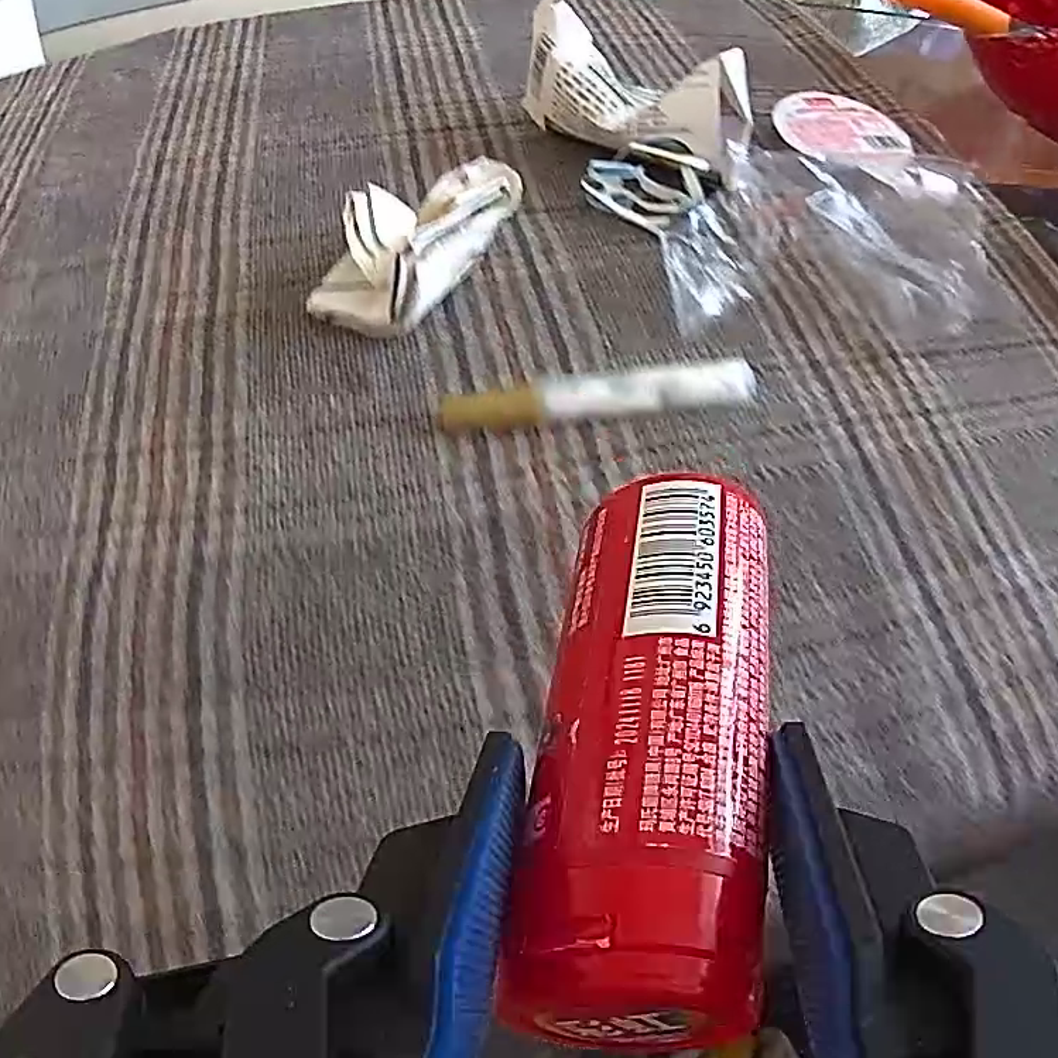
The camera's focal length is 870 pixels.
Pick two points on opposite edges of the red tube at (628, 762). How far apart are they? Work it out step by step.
Actual size ≈ 3.0 cm
Edge pixels: (537, 760), (765, 766)
Apparent size = √((765 - 537)² + (766 - 760)²) = 228 px
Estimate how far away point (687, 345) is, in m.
0.301
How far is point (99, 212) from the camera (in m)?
0.311
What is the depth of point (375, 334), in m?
0.283
